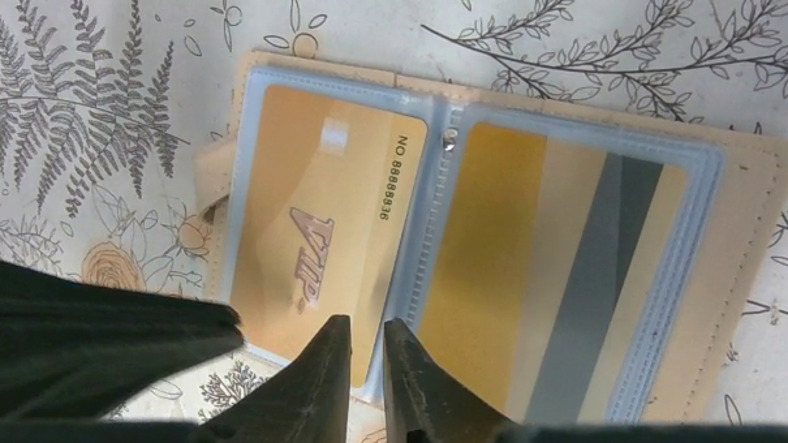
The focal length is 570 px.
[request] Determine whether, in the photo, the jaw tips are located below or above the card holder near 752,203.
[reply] Below.
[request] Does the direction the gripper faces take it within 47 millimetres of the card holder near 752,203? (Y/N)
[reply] N.
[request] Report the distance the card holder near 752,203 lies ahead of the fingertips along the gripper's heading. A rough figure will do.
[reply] 15 millimetres.
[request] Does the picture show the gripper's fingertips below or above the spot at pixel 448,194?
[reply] Below.
